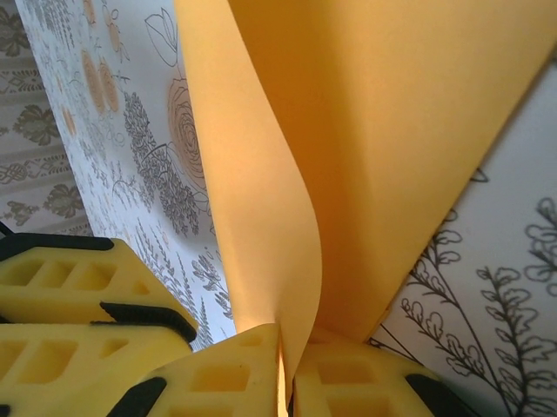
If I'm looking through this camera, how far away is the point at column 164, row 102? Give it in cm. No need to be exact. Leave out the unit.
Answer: 13
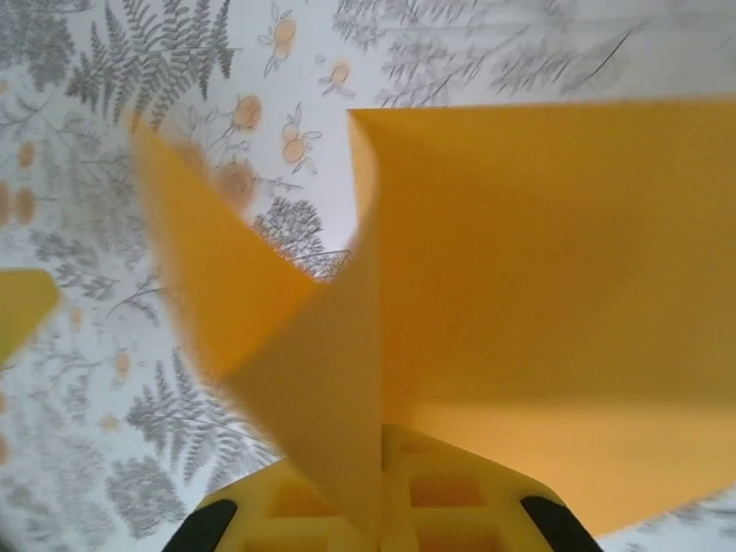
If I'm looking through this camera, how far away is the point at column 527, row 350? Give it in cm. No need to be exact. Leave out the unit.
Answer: 17
